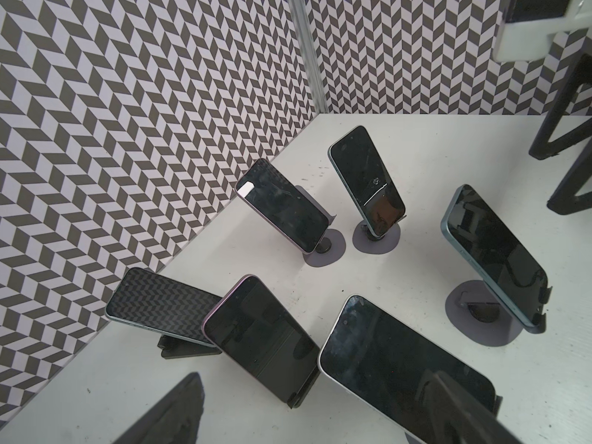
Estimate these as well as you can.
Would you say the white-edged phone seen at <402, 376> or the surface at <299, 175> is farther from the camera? The surface at <299, 175>.
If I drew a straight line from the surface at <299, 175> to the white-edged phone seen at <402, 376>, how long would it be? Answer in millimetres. Roughly 525 mm.
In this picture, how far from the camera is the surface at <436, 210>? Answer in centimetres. Roughly 43.7 cm.
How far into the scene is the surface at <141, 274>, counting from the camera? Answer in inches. Roughly 13.9 in.
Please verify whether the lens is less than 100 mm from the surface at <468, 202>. No.
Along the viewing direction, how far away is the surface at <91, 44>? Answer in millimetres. Roughly 462 mm.
